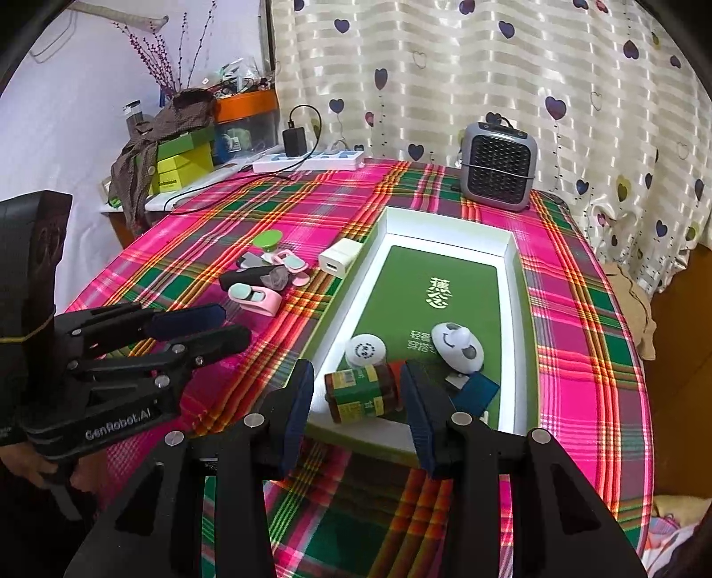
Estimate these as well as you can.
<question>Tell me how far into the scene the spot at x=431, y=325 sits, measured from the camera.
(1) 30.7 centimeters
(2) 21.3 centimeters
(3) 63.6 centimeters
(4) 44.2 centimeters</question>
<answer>(2)</answer>
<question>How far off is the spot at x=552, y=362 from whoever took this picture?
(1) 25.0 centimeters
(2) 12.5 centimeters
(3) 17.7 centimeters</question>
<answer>(3)</answer>
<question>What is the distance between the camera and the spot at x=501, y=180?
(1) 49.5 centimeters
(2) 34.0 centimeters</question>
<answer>(2)</answer>
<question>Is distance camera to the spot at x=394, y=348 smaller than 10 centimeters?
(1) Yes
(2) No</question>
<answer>(2)</answer>
